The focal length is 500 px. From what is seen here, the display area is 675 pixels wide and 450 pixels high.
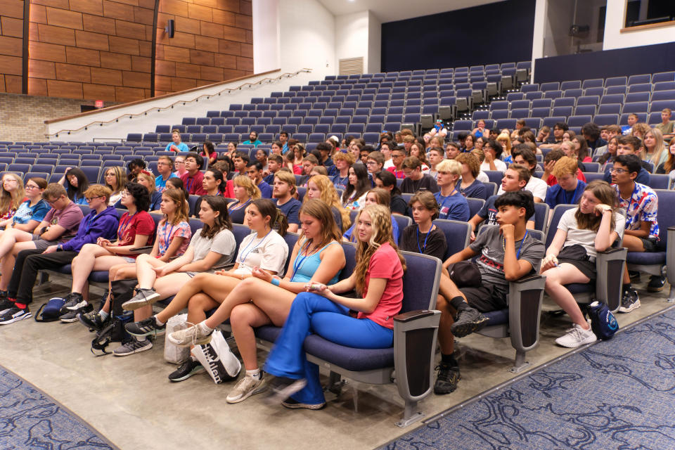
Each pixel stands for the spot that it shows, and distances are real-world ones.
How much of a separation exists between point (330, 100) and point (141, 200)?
27.7 feet

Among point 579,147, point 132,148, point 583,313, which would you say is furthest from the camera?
point 132,148

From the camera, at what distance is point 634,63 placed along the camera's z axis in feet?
26.4

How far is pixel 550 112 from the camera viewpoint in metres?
7.41

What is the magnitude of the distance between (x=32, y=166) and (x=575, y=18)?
1108cm

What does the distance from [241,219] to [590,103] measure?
6.12 m

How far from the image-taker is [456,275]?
2303mm

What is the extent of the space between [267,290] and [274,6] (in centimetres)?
1325

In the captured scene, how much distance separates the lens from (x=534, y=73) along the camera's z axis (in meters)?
9.27

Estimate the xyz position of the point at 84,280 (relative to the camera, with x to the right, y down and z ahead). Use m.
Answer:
(-1.58, 0.35, 3.11)

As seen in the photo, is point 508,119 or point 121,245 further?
point 508,119

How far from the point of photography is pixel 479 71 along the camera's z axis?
35.1ft

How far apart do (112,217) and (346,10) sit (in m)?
12.7

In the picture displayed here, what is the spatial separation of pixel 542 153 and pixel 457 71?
20.4 ft

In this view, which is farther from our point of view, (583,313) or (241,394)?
(583,313)

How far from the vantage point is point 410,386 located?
1.84m

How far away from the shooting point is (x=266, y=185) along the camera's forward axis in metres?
4.19

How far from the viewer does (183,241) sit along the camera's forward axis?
307cm

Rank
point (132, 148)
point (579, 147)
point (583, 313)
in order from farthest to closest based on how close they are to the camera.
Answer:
1. point (132, 148)
2. point (579, 147)
3. point (583, 313)

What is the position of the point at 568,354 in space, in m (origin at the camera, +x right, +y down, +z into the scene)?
(1.13, 0.63, 2.44)

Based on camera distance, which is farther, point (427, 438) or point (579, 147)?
point (579, 147)

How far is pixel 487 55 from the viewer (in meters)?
12.9

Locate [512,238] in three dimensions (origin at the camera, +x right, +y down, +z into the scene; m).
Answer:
(0.80, 0.06, 2.28)
